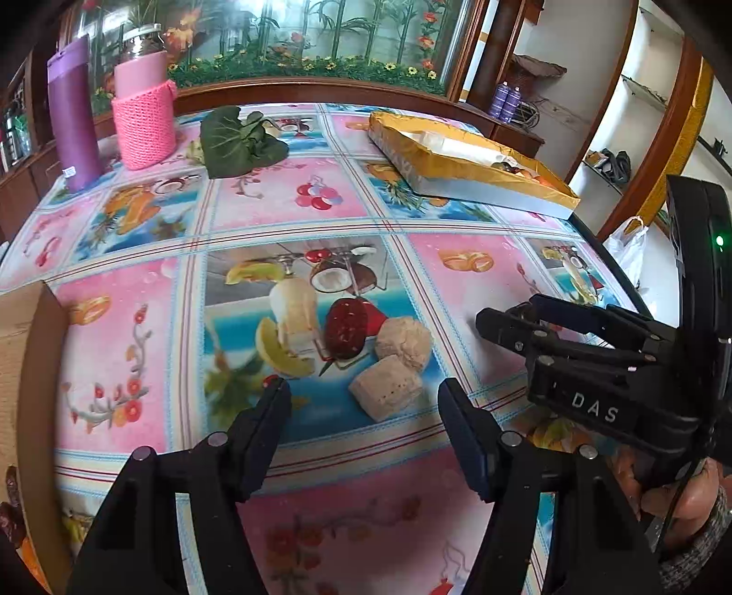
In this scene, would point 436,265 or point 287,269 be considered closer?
point 287,269

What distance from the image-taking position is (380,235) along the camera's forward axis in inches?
8.15

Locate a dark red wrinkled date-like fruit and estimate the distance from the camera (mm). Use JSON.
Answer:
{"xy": [346, 328], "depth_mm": 133}

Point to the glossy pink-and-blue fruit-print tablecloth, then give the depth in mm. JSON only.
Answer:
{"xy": [151, 330], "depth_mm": 127}

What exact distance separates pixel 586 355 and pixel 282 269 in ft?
0.558

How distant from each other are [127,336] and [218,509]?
131 millimetres

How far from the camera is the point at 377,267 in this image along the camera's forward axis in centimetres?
18.6

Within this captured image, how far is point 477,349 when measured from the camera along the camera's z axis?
0.530 ft

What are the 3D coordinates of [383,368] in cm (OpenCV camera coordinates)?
(0.7, 2.5, 11.3)

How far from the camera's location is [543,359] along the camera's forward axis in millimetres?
94

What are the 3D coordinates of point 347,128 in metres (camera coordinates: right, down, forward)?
(-0.025, -0.266, 0.356)

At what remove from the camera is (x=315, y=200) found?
22.4 centimetres

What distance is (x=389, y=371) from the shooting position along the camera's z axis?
113 mm

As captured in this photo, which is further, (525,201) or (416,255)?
(525,201)

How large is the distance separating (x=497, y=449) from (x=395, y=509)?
0.063m

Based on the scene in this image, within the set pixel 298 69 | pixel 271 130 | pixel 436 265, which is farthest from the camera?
pixel 298 69

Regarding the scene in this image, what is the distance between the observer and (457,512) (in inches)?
3.97

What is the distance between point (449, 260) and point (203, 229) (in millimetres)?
189

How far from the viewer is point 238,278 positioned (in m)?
0.160
